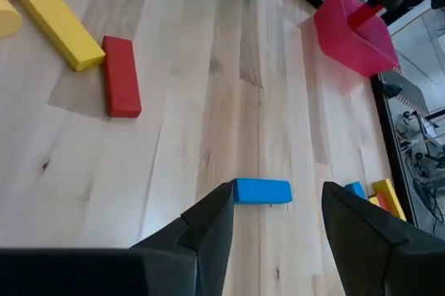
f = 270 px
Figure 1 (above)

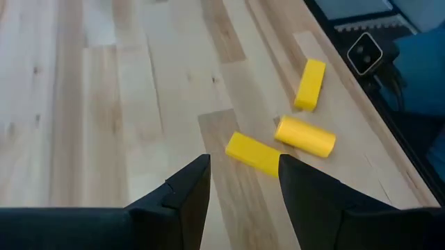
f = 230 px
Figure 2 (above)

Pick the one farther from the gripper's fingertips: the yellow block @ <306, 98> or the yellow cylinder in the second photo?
the yellow block

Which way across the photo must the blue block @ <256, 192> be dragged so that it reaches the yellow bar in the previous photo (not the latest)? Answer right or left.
right

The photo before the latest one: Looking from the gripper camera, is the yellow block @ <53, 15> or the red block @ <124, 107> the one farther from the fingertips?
the yellow block

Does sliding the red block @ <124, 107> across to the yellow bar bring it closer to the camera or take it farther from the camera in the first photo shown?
farther

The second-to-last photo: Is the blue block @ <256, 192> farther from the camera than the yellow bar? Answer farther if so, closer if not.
closer

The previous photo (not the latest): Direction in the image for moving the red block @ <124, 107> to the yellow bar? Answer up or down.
down

